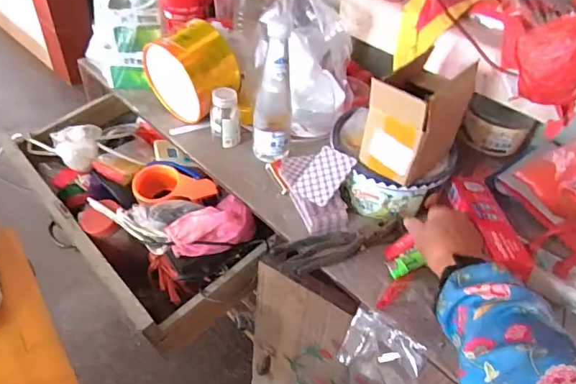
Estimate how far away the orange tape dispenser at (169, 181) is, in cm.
73.0
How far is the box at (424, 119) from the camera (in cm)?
59.3
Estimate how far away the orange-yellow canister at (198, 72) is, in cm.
74.0
